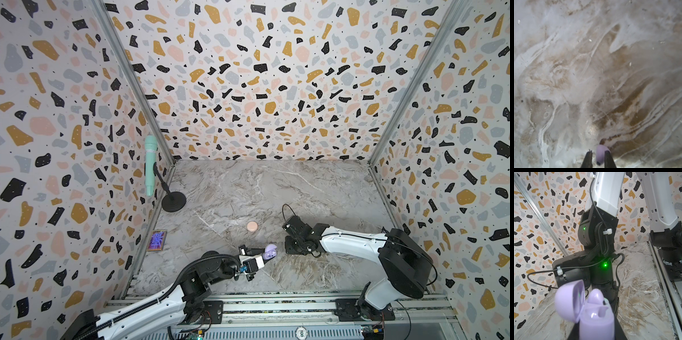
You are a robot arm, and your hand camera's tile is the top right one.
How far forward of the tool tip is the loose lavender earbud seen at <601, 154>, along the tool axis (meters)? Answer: Roughly 0.010 meters ahead of the tips.
